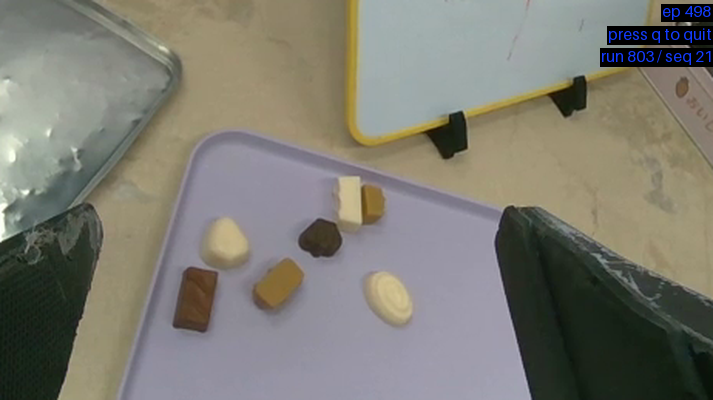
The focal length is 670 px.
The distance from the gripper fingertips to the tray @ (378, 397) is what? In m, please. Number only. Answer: 0.307
